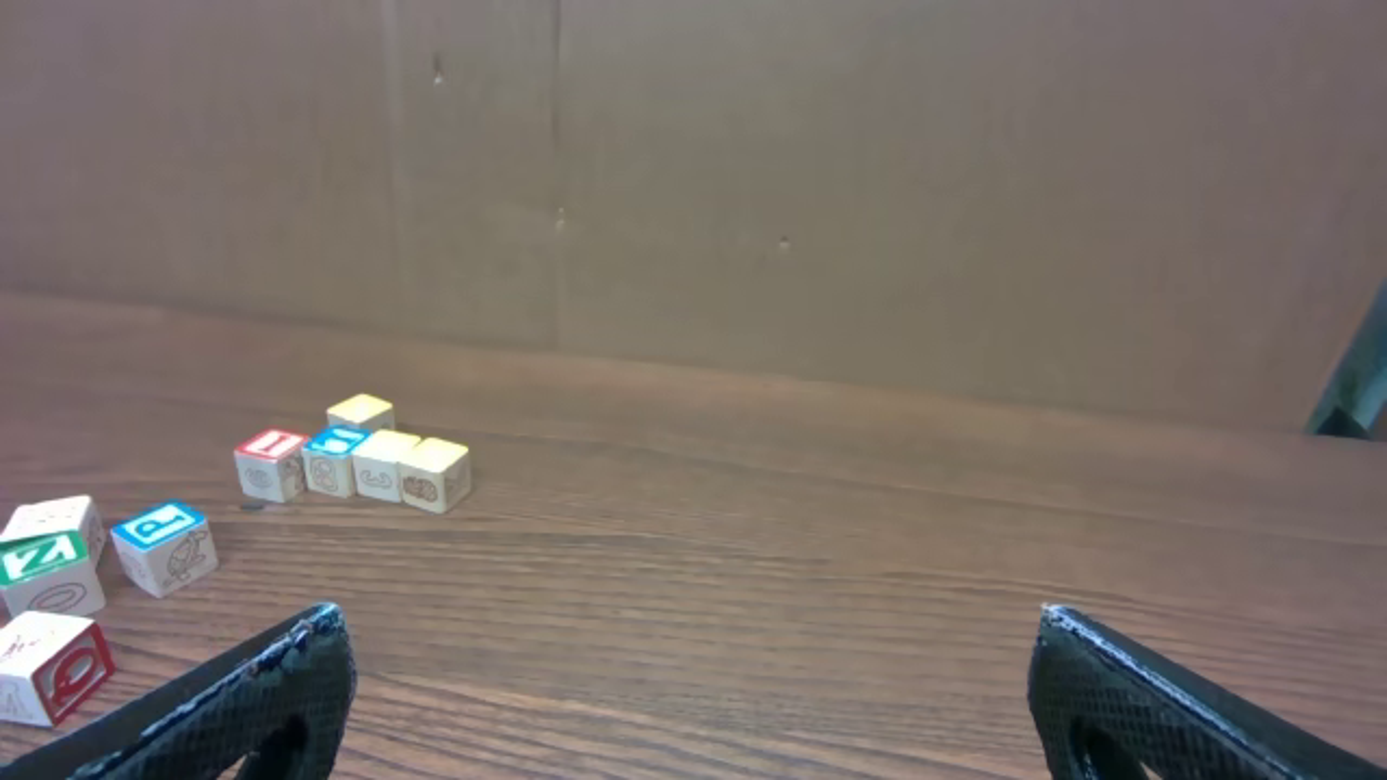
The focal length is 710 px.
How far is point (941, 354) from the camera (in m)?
0.607
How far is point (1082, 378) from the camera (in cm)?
60.4
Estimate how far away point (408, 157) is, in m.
0.584
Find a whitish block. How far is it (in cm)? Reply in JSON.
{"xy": [165, 551], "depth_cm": 33.3}
